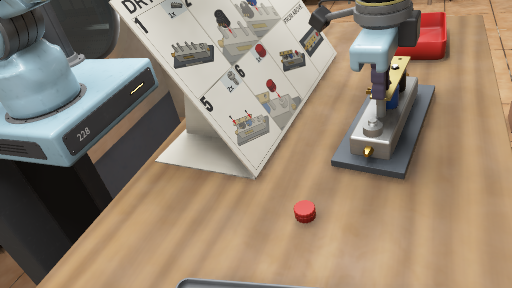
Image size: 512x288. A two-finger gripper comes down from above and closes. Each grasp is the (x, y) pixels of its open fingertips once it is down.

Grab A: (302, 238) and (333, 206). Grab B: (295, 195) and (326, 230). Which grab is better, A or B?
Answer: B

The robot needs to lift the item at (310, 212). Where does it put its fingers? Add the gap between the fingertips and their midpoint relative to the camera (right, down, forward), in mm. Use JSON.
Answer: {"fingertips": [[286, 217], [324, 211]], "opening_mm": 47, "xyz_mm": [62, 89, 481]}

